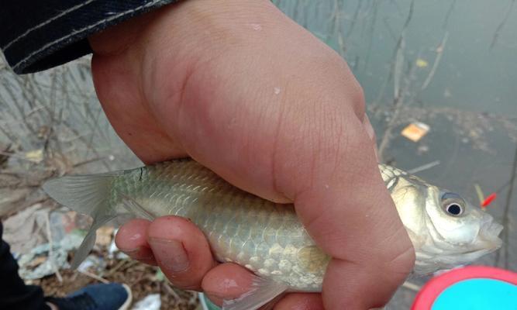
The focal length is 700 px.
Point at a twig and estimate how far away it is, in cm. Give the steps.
Pixel: (52, 249)
Opposite edges: (46, 214), (59, 282)
Apparent size = sqrt((59 - 46)^2 + (282 - 214)^2) = 69 px
Real size: about 11.0 cm
Depth = focal length * real size / apparent size = 700 * 11.0 / 69 = 111.6 cm
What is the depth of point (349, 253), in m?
0.627
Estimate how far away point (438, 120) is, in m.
1.320
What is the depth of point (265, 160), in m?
0.621
